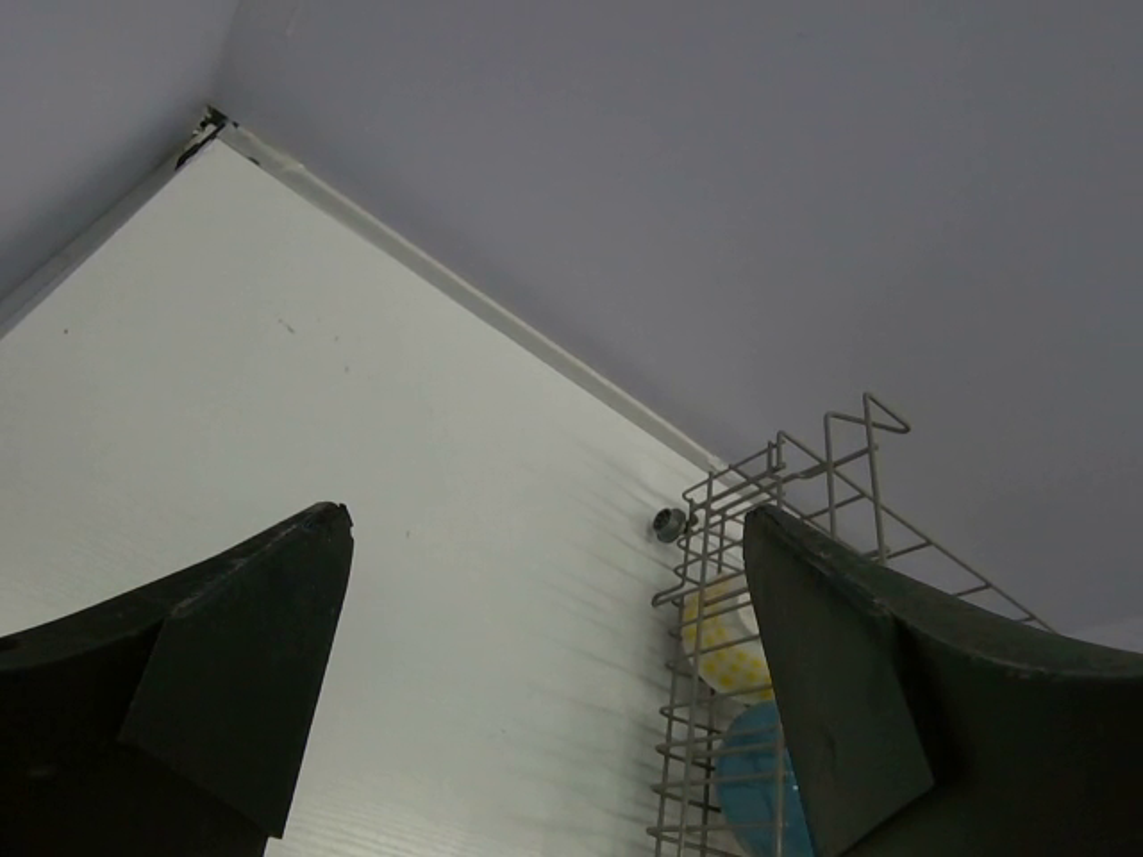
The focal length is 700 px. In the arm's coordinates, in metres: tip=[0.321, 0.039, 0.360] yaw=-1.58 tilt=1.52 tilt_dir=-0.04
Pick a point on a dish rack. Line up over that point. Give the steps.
Dish rack: at (831, 486)
Spot straight below the gripper: (187, 769)
Error right in the picture ≈ 0.343 m
Error up in the picture ≈ 0.200 m
Picture right, in the arm's axes = (cos(yaw), sin(yaw)) = (cos(-1.58), sin(-1.58)) = (-0.009, -1.000)
Picture up, in the arm's axes = (-sin(yaw), cos(yaw)) = (1.000, -0.009)
Move = error right × picture right + error up × picture up = 0.343 × (-0.009, -1.000) + 0.200 × (1.000, -0.009) = (0.197, -0.345) m
Goal = tip + move = (0.321, 0.039) + (0.197, -0.345) = (0.518, -0.306) m
Length of the move = √(0.197² + (-0.345)²) = 0.397 m
Lined up before moving (within 0.02 m)? 0.397 ≥ 0.02, so no
